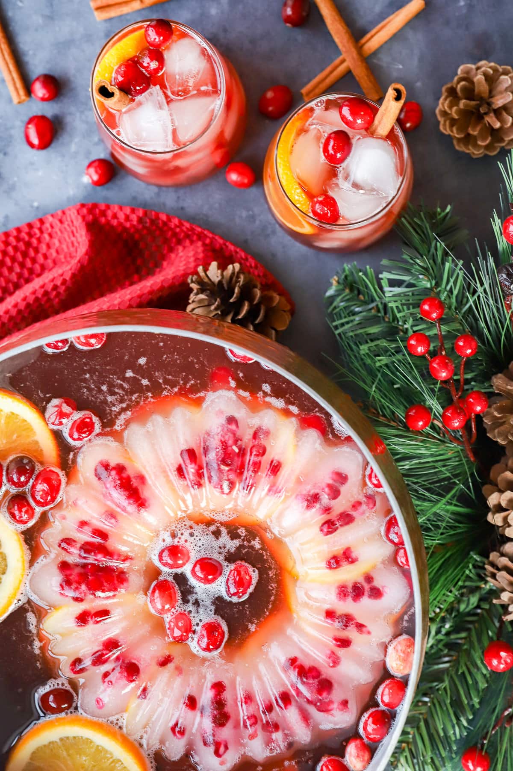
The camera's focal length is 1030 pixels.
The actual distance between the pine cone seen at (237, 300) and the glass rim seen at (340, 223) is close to 7.2 cm.
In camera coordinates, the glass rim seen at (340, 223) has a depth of 57.7 cm.
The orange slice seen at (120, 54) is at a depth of 58.8 cm.
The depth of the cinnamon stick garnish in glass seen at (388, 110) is 54.3 cm.
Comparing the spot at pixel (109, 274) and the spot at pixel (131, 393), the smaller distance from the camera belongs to the spot at pixel (131, 393).
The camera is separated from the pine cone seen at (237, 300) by 58.4 cm.
